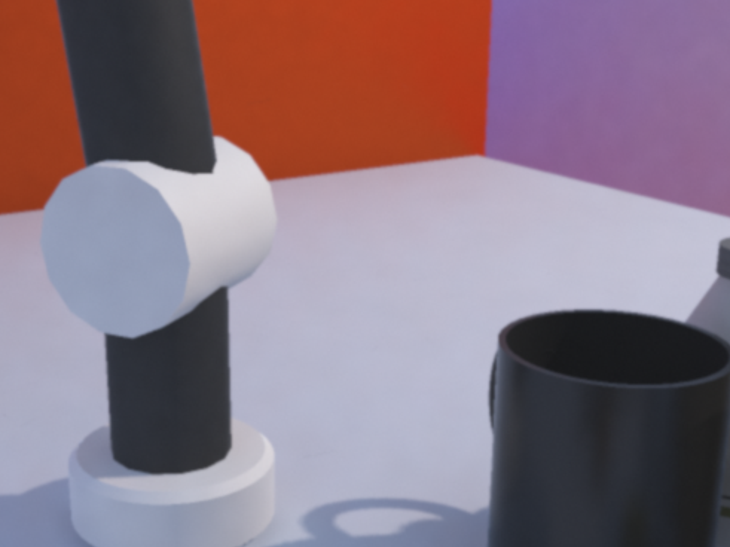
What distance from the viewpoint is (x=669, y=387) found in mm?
423

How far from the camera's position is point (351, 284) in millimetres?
895

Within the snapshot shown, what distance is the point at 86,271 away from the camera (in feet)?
1.53

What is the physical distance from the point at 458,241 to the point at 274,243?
0.16m

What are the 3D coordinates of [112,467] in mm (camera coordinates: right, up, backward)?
(-112, -86, -502)

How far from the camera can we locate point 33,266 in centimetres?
93.1

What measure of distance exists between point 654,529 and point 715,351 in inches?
3.15

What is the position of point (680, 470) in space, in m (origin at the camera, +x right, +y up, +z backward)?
(0.115, -0.073, -0.435)

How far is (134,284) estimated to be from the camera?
18.08 inches

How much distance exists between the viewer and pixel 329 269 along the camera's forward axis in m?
0.93

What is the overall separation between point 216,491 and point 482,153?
0.98 m

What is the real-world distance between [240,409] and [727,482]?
269mm

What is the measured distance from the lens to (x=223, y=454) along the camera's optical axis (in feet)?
1.68

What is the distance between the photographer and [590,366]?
1.682ft

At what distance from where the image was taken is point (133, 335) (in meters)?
0.47

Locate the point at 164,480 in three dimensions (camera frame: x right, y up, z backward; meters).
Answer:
(-0.087, -0.090, -0.492)
